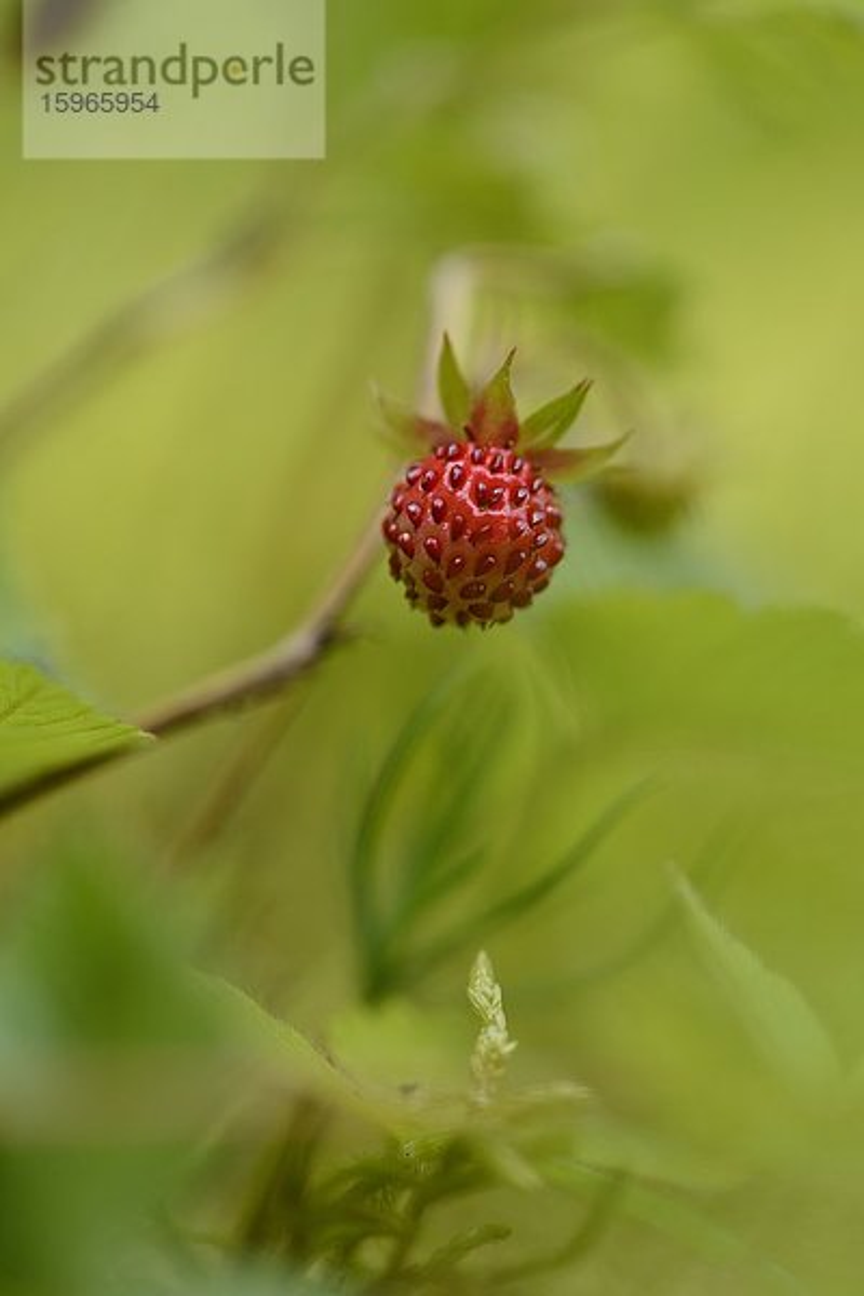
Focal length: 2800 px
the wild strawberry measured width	0.4 in
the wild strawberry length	0.6 in
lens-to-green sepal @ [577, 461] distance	6.5 in
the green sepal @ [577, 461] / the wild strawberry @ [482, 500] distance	0.4 in
